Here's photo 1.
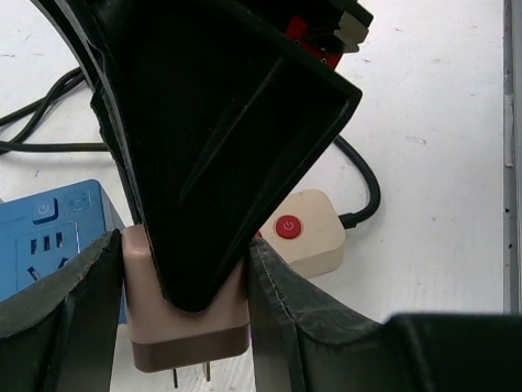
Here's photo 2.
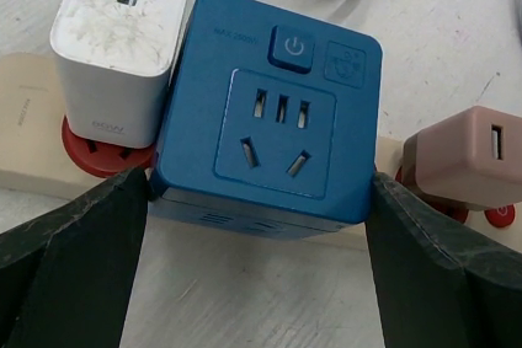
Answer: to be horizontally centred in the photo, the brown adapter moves left.
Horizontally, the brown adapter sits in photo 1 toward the left.
